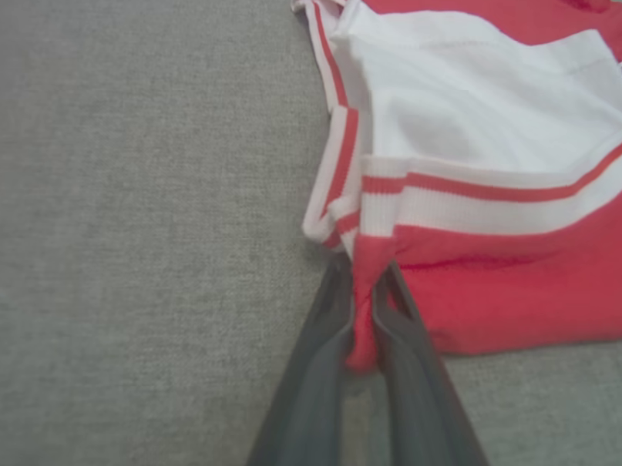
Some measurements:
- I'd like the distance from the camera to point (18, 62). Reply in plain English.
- Point (18, 62) lies at roughly 14.9cm from the camera.
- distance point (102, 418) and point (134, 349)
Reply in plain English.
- Between point (102, 418) and point (134, 349), the distance is 1.6cm.
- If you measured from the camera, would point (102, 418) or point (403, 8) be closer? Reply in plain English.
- In this photo, of point (102, 418) and point (403, 8), the one closer to the camera is point (102, 418).
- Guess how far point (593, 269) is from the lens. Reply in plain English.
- From the lens, point (593, 269) is about 10.6cm away.
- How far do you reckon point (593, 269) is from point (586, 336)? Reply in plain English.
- The direct distance between point (593, 269) and point (586, 336) works out to 2.2cm.
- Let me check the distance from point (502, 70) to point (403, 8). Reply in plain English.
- The estimated distance from point (403, 8) to point (502, 70) is 7.3cm.
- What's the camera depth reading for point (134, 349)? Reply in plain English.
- Point (134, 349) lies at roughly 10.0cm from the camera.
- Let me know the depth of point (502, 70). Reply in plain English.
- Point (502, 70) sits 13.9cm from the camera.
